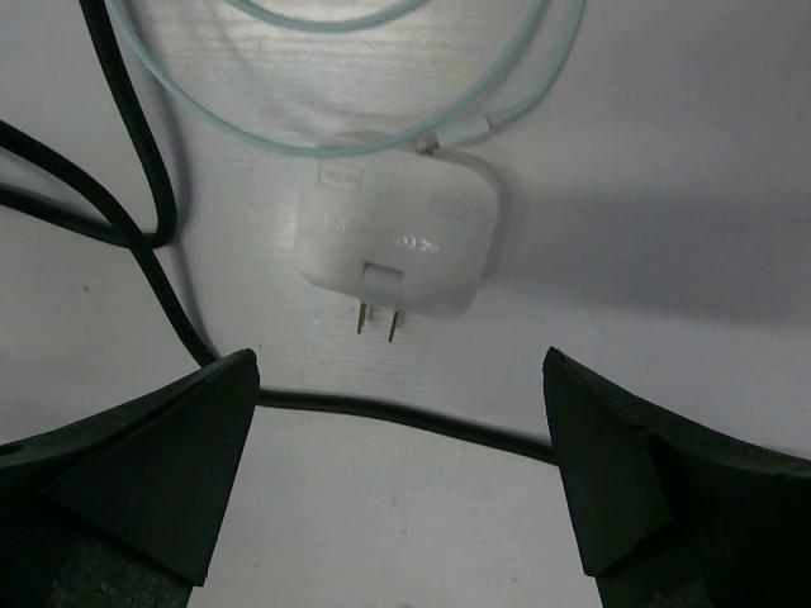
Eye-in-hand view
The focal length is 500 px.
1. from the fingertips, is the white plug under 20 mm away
no
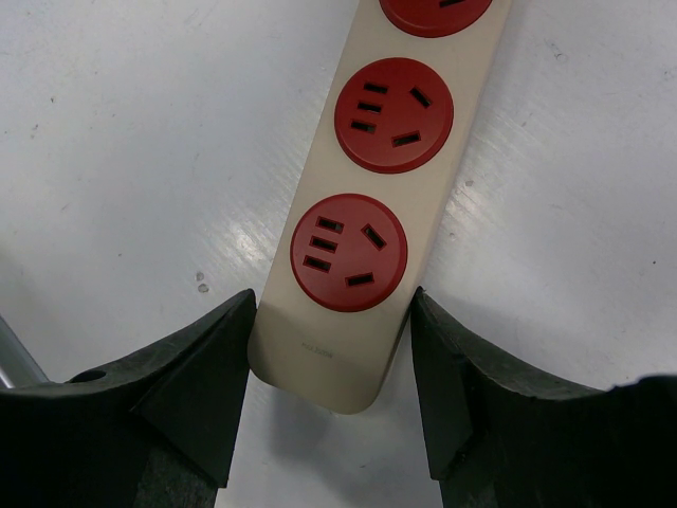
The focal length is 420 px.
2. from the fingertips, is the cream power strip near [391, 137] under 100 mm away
yes
